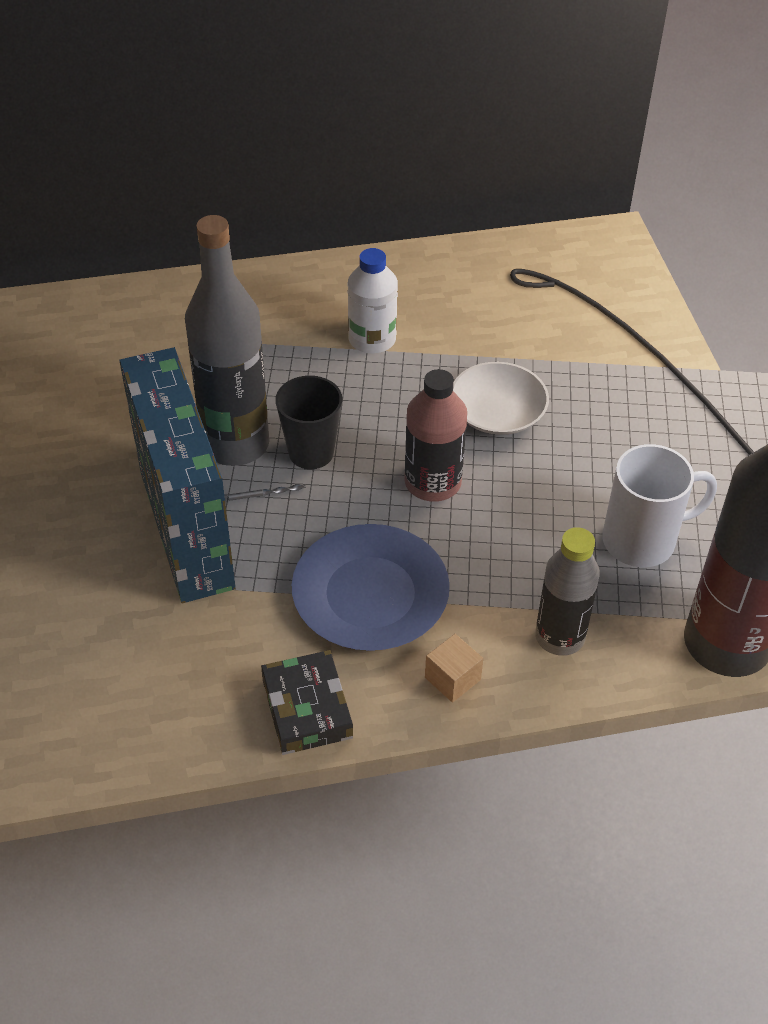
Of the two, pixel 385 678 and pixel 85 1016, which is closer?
pixel 385 678

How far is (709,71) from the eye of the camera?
10.313 feet

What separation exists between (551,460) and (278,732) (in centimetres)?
46.3

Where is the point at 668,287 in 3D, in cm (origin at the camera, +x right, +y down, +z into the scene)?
(35.7, -28.2, 169.5)

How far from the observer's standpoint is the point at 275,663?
4.241ft

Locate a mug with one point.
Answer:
[647,520]

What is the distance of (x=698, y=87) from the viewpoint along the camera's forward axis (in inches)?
122.05

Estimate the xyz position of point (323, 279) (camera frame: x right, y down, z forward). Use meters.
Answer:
(-0.076, -0.292, 1.698)

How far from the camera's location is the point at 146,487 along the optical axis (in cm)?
144.7

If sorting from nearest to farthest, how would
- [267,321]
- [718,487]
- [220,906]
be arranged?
[718,487], [267,321], [220,906]

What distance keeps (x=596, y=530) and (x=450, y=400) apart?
21.7 cm

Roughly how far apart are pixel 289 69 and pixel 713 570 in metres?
0.79

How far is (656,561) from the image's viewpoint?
1.40 m

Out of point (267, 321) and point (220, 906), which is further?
point (220, 906)

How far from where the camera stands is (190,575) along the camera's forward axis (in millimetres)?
1341

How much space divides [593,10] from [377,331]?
0.46 meters

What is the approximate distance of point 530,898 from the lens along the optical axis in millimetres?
1833

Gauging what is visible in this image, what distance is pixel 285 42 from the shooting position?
155.9 cm

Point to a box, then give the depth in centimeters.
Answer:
(179,474), 125.3 centimeters
